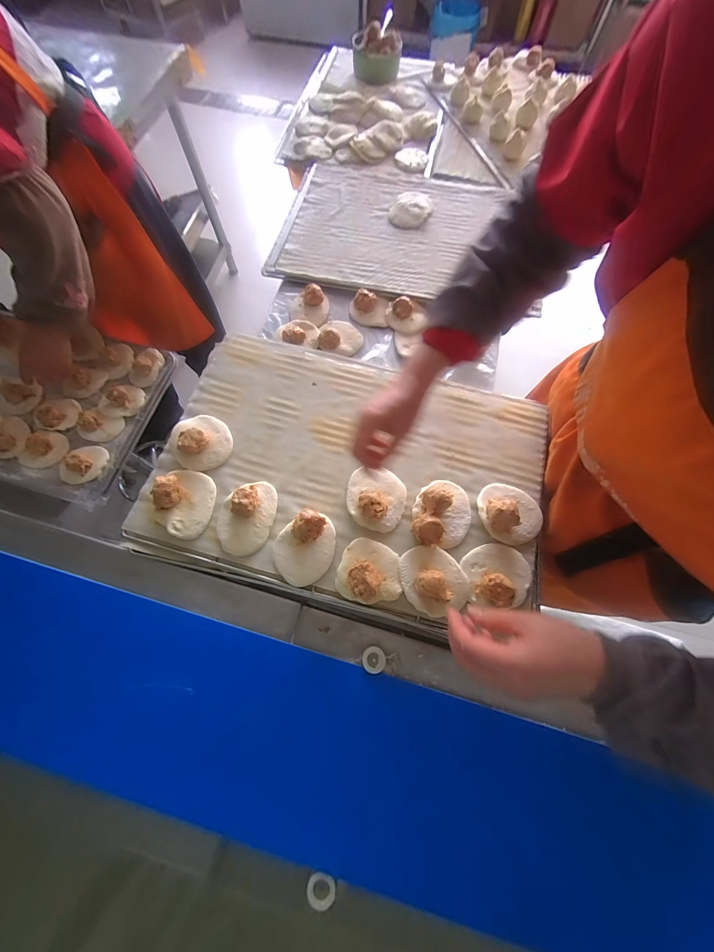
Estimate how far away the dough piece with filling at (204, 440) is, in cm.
48.7
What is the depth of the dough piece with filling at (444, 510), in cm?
44.8
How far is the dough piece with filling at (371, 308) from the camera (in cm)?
65.4
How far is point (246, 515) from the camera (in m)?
0.426
